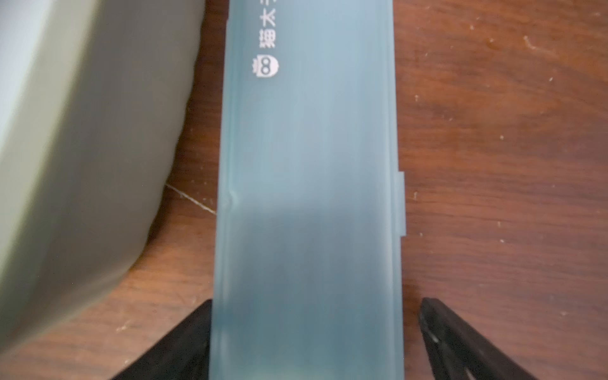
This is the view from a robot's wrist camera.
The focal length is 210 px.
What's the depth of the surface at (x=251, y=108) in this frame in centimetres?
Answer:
9.2 cm
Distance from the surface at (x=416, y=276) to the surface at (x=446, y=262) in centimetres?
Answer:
1.6 cm
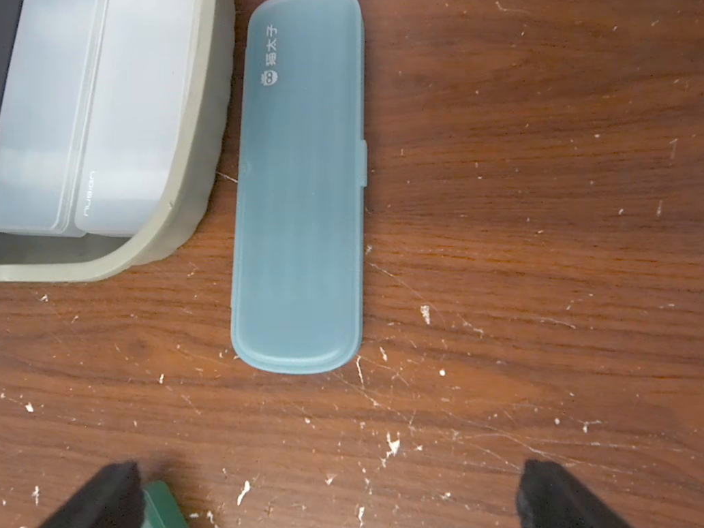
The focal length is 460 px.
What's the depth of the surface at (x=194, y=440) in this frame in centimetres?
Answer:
27.1 cm
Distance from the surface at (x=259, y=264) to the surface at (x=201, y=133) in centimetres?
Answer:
7.5 cm
